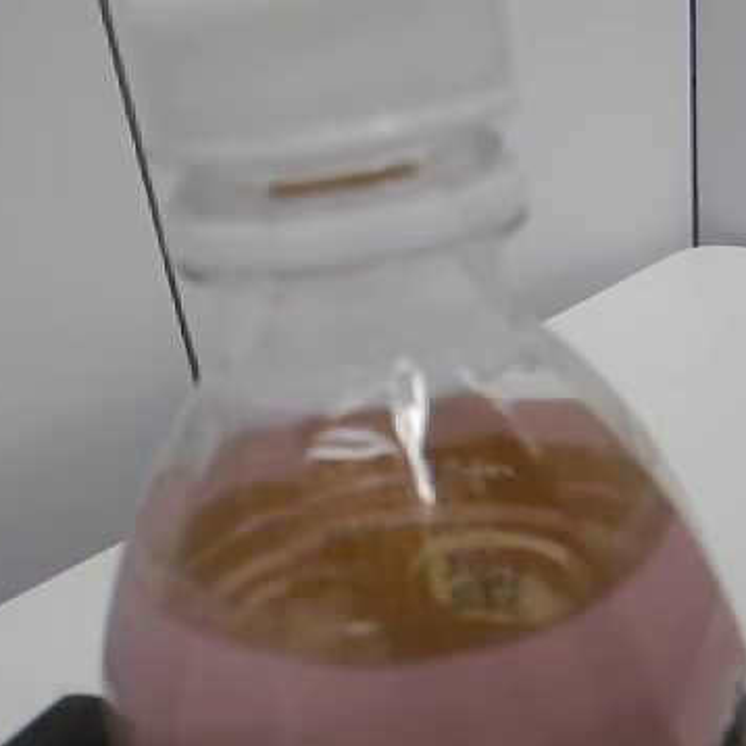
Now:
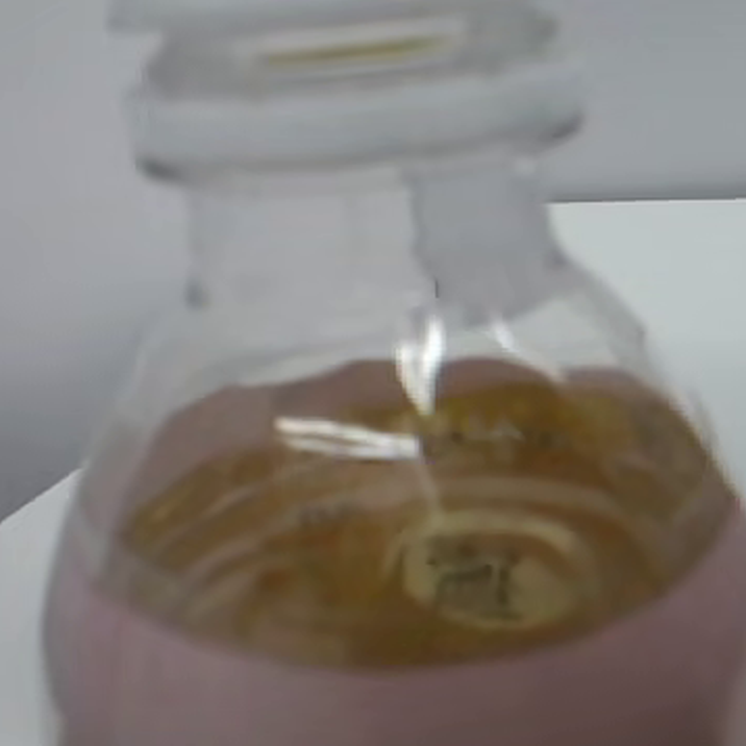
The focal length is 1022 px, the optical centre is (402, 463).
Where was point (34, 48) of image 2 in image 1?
[340, 34]
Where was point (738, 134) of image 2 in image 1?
out of view
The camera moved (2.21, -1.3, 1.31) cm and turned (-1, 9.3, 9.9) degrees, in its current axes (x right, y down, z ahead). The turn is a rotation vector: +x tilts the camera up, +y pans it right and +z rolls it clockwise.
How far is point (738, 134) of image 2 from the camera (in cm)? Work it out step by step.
Same point in image 1: out of view, so can't triangulate
Estimated depth: about 60.5 cm
